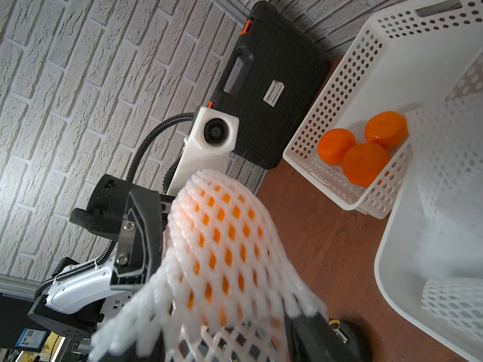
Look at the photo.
From the tips of the fingers, how far is it to the orange at 335,142? No need to be exact. approx. 0.40 meters
